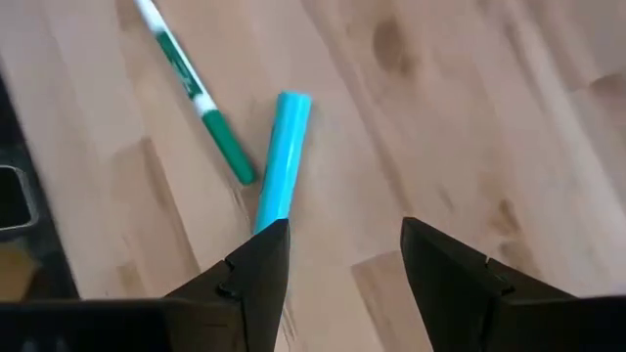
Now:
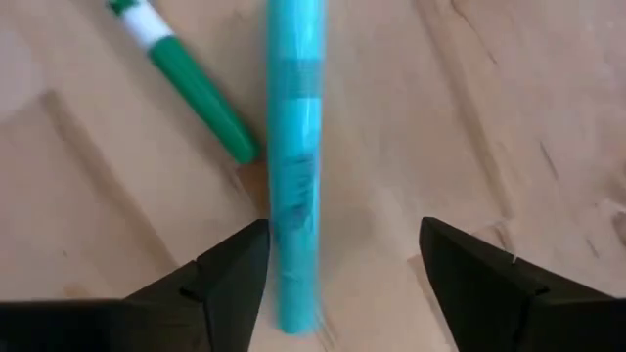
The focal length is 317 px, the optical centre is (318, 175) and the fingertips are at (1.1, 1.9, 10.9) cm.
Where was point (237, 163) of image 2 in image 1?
[241, 186]
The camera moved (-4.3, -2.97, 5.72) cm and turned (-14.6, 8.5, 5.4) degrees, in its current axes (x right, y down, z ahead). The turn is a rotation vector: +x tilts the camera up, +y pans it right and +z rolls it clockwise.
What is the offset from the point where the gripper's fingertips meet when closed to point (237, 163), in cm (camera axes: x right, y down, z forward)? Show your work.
Same point in image 1: (241, 186)
Lens distortion: small
Corrected for the turn = (241, 186) rotated by (14.6, -8.5, -5.4) degrees = (184, 113)
Shift in x = 184 - 237 = -53 px
Pixels from centre = 184 - 318 = -134 px
Depth = (focal length * move right - pixels from centre * move ahead) / shift = (317 * (-4.3) - (-134) * 5.72) / (-53) = (-1363.1 - (-766.48)) / (-53) = -596.62 / (-53) = 11.3 cm
Right of the camera = (x - centre x) * depth / focal length = (237 - 318) * 11.3 / 317 = -2.9 cm
Down from the camera = (y - centre y) * depth / focal length = (163 - 175) * 11.3 / 317 = -0.4 cm
From the fingertips = (right, down, depth) - fingertips = (-2.9, -0.4, 11.3) - (1.1, 1.9, 10.9) = (-4.0, -2.3, 0.4) cm
Between the fingers? no
